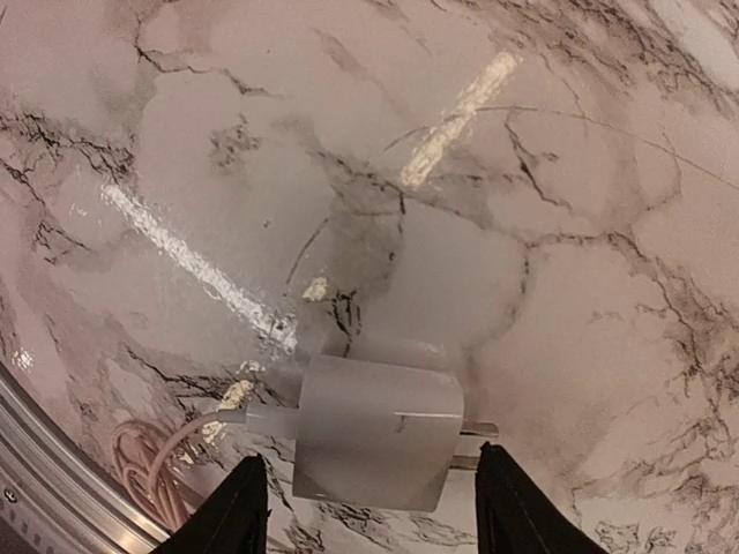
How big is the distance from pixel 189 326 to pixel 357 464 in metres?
0.069

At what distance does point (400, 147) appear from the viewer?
0.359 ft

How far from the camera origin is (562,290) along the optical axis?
4.47 inches

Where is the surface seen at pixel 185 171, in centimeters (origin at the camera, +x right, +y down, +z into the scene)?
(-5.4, -3.2, 11.3)

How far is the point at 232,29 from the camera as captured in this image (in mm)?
105

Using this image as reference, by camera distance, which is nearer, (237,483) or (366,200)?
(237,483)

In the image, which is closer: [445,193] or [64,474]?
[445,193]

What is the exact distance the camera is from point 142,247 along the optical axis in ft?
0.387

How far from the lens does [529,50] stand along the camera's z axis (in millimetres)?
102

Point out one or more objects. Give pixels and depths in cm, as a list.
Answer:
- marble bench (554,287): 11.4 cm
- white plug (375,448): 9.5 cm

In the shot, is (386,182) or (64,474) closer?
(386,182)

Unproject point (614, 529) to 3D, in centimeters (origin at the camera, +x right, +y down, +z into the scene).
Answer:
(11.5, 11.6, 13.0)

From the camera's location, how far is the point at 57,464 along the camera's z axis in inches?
5.44

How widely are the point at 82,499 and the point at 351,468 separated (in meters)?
0.153

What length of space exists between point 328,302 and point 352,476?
0.165ft

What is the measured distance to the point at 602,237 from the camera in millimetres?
110

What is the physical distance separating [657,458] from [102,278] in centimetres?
22.9

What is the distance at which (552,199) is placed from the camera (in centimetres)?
10.9
